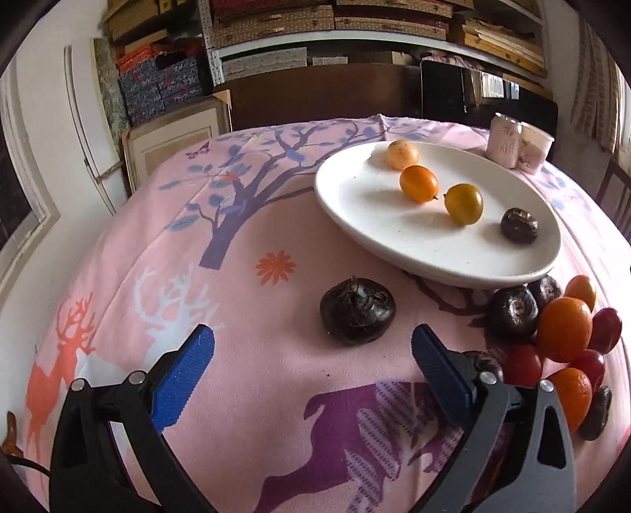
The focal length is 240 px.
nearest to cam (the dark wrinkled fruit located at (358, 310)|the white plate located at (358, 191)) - the dark wrinkled fruit
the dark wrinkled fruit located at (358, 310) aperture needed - 4.2 centimetres
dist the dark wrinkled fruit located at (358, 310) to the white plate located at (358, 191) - 15.6 centimetres
